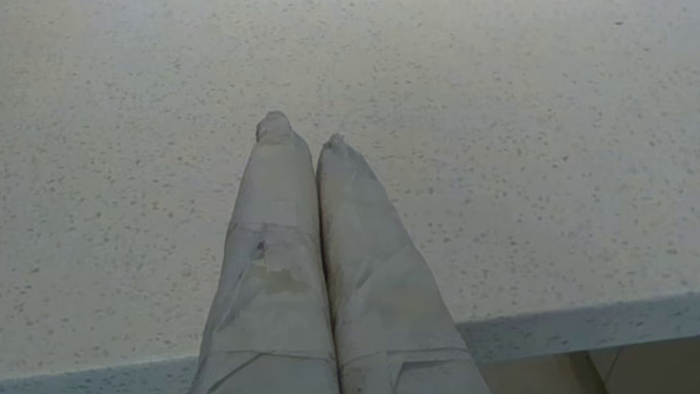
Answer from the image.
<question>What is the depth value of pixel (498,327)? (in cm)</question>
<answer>That's 33.3 cm.</answer>
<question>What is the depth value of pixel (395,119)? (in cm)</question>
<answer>Its depth is about 43.0 cm.</answer>
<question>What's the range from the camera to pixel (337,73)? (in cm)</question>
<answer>That's 46.6 cm.</answer>
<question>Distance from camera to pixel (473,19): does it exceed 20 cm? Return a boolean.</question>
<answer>True</answer>
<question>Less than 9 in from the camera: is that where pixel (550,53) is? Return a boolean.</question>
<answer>False</answer>
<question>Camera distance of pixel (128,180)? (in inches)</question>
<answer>I'd say 15.3 in.</answer>
